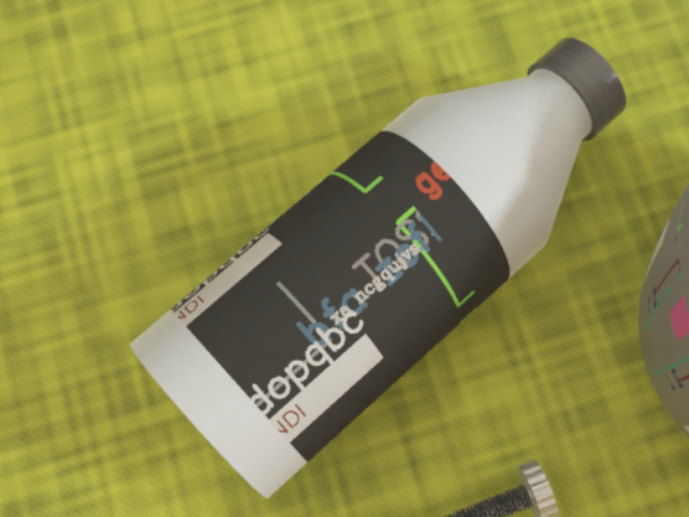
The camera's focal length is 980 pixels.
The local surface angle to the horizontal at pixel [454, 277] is 48 degrees.
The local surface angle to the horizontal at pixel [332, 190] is 42 degrees.
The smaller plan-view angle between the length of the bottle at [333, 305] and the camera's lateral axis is 42 degrees.
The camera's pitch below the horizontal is 73 degrees.
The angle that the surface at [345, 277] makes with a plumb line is 82 degrees.
